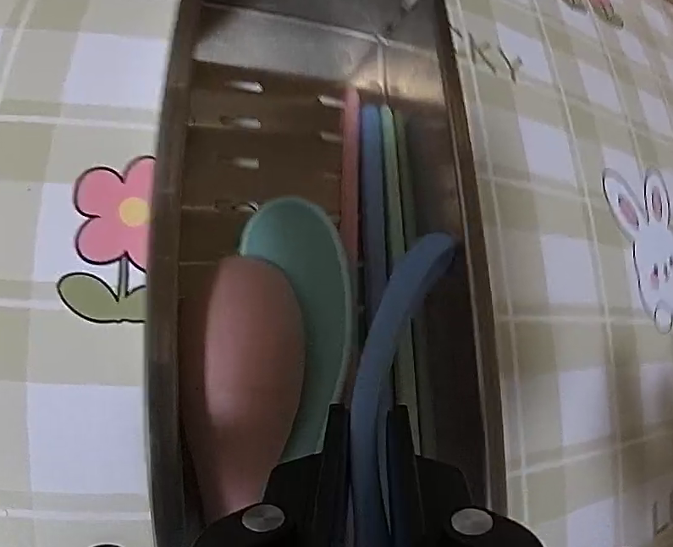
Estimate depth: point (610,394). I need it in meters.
about 0.214 m

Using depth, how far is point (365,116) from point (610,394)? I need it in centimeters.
about 16.6 cm

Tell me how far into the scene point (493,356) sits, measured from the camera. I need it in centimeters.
about 14.3 cm

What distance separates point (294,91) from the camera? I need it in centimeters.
about 18.8 cm

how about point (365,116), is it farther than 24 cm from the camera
no

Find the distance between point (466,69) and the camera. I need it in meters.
about 0.228 m

